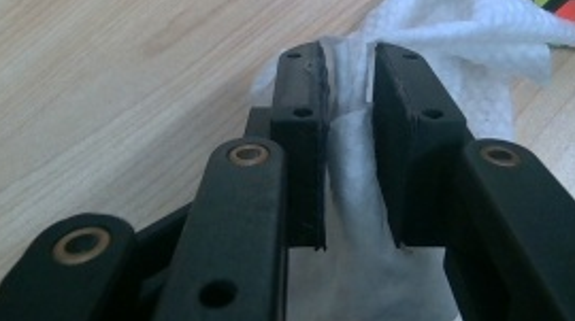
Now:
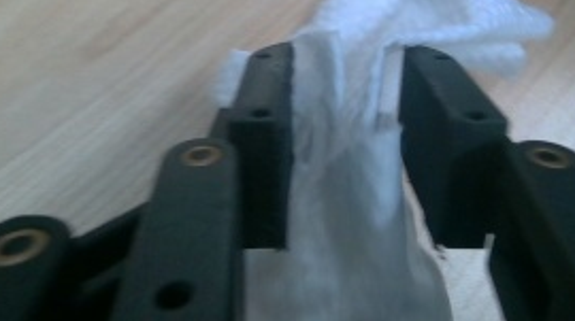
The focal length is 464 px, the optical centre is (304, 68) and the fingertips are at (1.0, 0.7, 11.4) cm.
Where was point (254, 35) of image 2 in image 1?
[304, 38]
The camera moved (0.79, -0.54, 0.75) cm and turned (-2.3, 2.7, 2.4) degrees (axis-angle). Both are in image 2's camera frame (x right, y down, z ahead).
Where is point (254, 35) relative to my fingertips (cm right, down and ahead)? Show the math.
Match in image 1: (304, 38)
Lens distortion: small
Without the rotation = (304, 38) rotated by (2.3, -2.7, -2.4) degrees = (280, 20)
Shift in x = 280 - 254 = 26 px
Pixels from centre = 280 - 304 = -24 px
Depth = (focal length * move right - pixels from centre * move ahead) / shift = (464 * 0.79 - (-24) * 0.75) / 26 = (366.56 - (-18)) / 26 = 384.56 / 26 = 14.8 cm
Right of the camera = (x - centre x) * depth / focal length = (254 - 304) * 14.8 / 464 = -1.6 cm
Down from the camera = (y - centre y) * depth / focal length = (35 - 68) * 14.8 / 464 = -1.1 cm
Offset = (right, down, depth) - fingertips = (-1.6, -1.1, 14.8) - (1.0, 0.7, 11.4) = (-2.6, -1.8, 3.4) cm
If I closed now, would that point be between the fingertips? no
